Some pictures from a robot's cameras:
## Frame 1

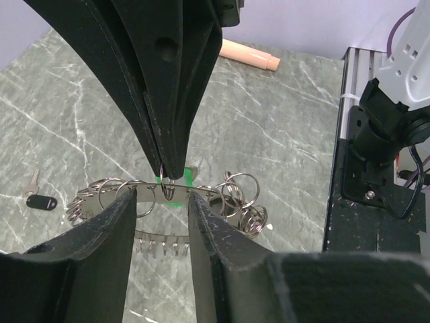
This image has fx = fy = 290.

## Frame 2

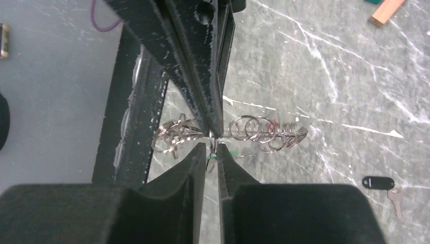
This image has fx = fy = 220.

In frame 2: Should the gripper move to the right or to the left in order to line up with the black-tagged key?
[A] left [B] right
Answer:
B
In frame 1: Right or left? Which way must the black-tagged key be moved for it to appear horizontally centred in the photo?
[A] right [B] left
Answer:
A
